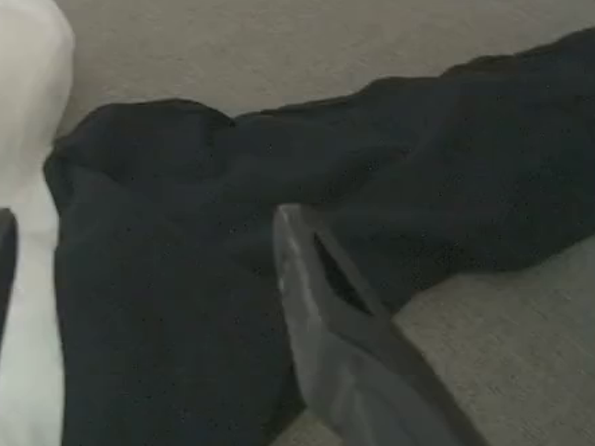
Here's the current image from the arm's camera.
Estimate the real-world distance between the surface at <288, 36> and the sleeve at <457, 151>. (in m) approx 0.122 meters
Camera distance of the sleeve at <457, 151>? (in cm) Depth: 28.9 centimeters.
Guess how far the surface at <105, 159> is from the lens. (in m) Roughly 0.256 meters from the viewpoint.
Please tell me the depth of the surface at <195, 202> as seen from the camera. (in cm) Around 25.4 centimeters.
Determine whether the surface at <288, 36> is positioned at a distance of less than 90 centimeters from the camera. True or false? true
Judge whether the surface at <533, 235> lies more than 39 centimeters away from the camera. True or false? false
